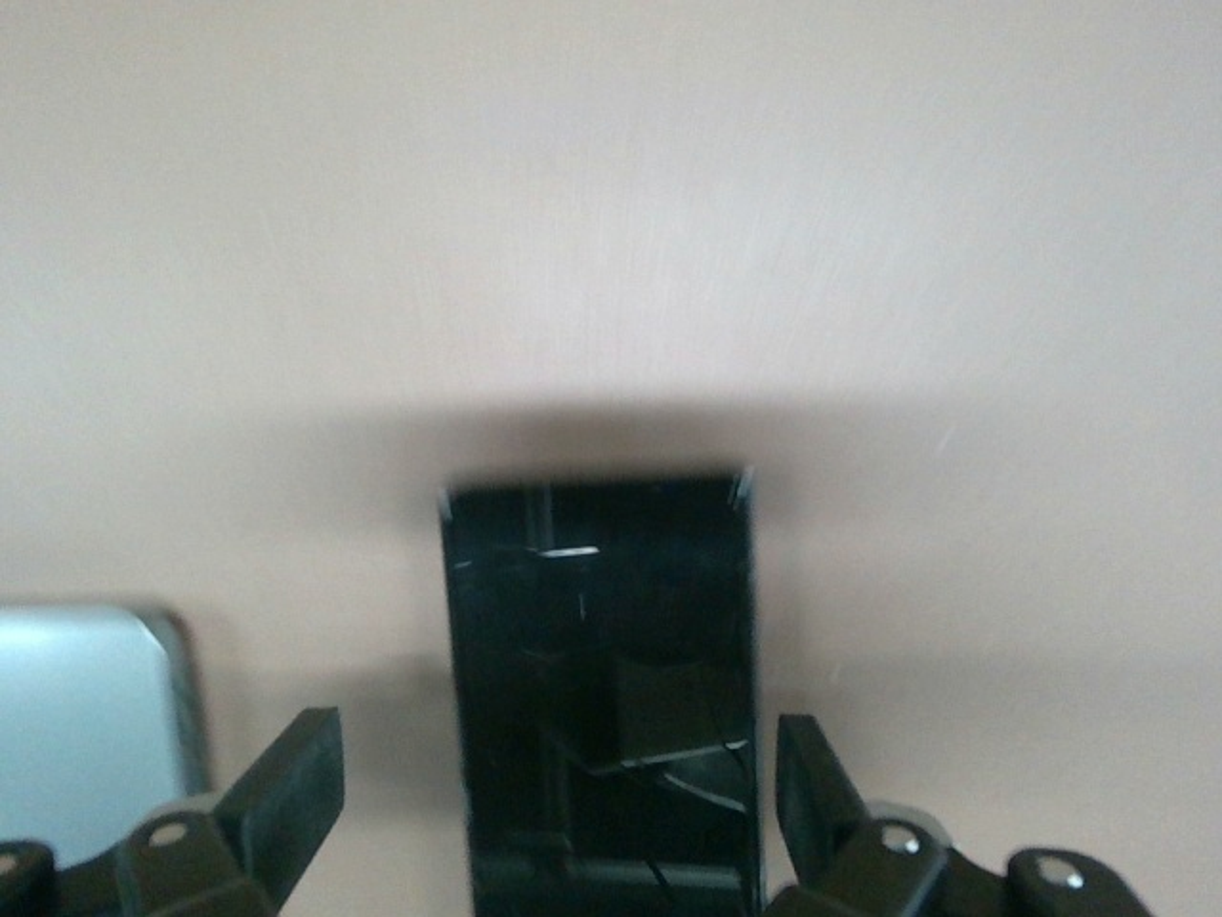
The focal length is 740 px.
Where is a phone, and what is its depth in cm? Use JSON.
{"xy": [604, 606], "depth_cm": 16.0}
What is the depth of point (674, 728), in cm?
16.2
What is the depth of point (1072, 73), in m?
0.16
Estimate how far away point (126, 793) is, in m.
0.18
